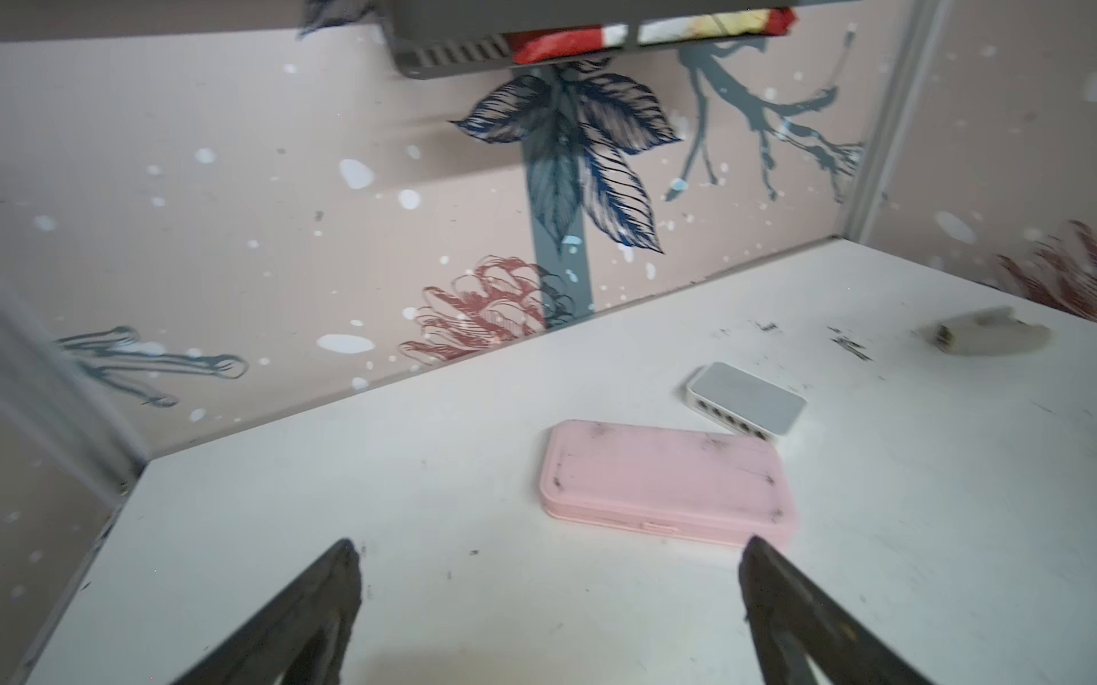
the pink case width: 0.089 meters
the pink case len: 0.204 meters
